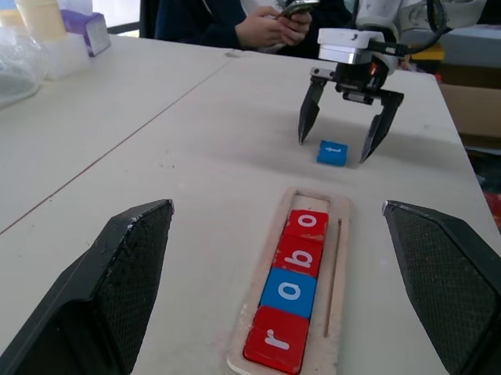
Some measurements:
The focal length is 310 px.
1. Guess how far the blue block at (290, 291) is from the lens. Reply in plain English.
That's 20 cm.
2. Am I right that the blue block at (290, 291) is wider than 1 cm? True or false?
True.
